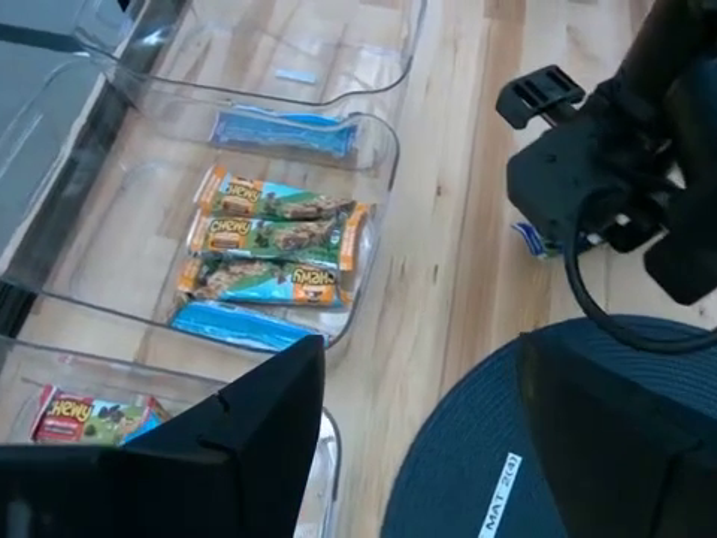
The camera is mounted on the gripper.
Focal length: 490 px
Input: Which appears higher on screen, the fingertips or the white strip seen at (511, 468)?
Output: the fingertips
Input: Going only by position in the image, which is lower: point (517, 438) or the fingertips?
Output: point (517, 438)
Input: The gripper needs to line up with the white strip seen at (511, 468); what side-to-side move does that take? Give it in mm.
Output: 81 millimetres to the right
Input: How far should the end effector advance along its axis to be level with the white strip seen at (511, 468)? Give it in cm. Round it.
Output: 17 centimetres
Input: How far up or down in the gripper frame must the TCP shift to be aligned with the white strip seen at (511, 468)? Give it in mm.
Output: 187 millimetres down
